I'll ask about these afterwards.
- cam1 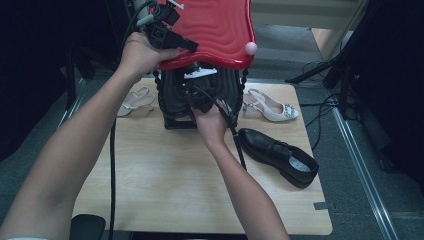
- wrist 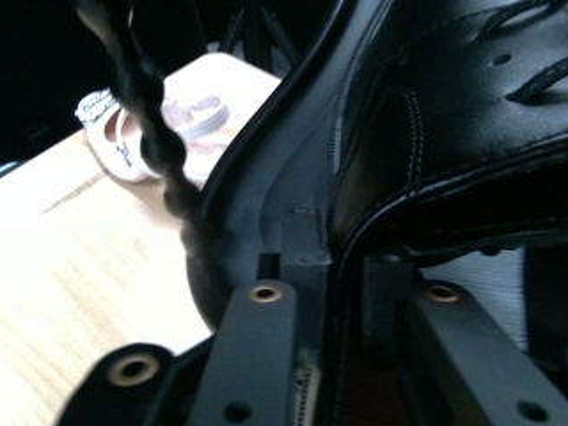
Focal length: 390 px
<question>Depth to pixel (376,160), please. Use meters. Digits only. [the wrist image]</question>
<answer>0.094</answer>
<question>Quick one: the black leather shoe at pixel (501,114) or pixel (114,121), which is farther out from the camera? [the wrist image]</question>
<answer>pixel (114,121)</answer>
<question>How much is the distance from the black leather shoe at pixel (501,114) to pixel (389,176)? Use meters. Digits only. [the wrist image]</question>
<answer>0.027</answer>
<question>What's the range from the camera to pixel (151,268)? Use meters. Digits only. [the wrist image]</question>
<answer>0.313</answer>
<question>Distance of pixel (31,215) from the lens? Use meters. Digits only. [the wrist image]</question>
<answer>0.351</answer>
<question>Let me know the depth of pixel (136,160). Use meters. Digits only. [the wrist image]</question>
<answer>0.310</answer>
